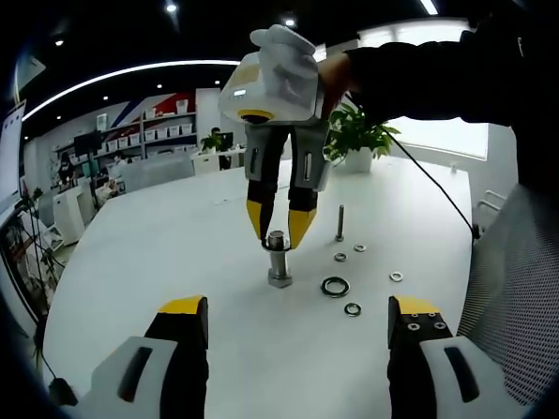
Of the two, the spot at pixel (298, 214) and the small bolt @ (339, 223), the farther is the small bolt @ (339, 223).
The spot at pixel (350, 246) is at a depth of 30 centimetres.
The distance between the lens and the spot at pixel (186, 94) is 446 centimetres.
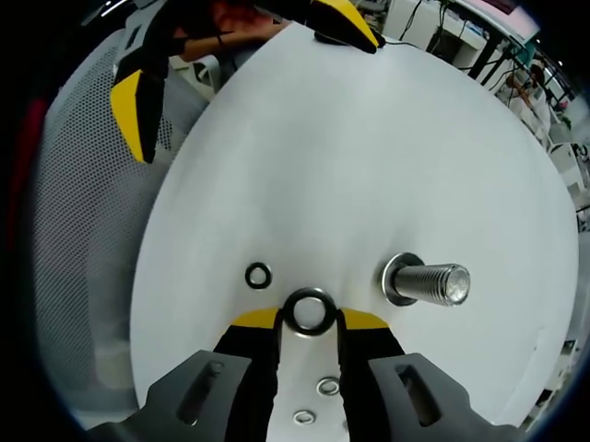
Of the two, the spot at pixel (324, 319) and the large upright bolt @ (425, 281), the farther is the spot at pixel (324, 319).
The large washer @ (308, 295) is at a depth of 13 centimetres.
The distance between the lens and the spot at pixel (443, 156) is 15 centimetres.
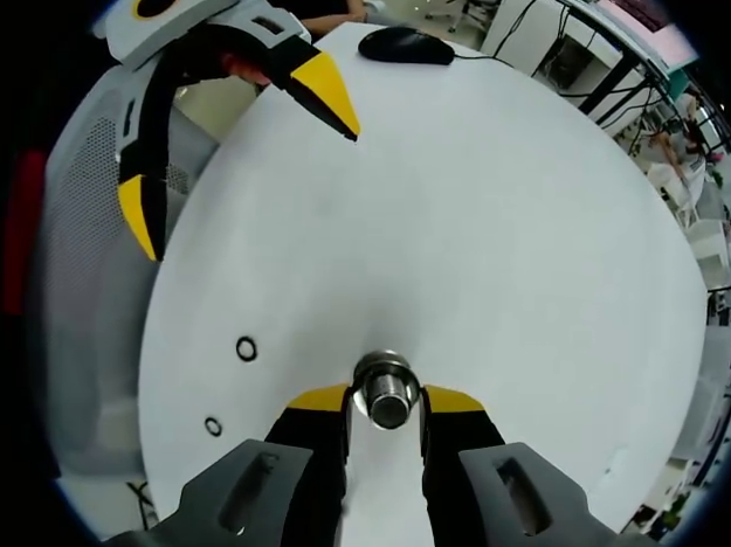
Of the two, the large upright bolt @ (386, 387) and the spot at pixel (385, 138), the farther is the spot at pixel (385, 138).
The spot at pixel (420, 184) is at a depth of 18 centimetres.
The distance between the lens and the spot at pixel (380, 303) is 16 centimetres.
